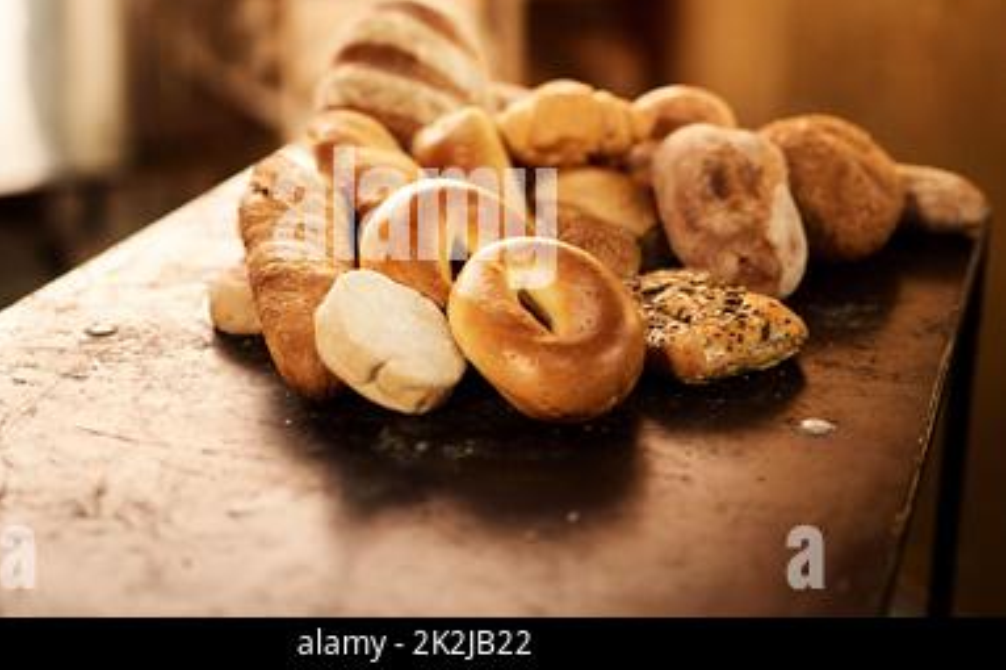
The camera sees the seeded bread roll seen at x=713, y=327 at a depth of 4.2 ft.
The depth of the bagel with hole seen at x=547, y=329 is 4.1 ft.
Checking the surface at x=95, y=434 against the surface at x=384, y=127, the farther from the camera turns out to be the surface at x=384, y=127.
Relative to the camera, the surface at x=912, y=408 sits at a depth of 4.1 ft.
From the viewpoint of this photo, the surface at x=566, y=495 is 3.8 ft away.
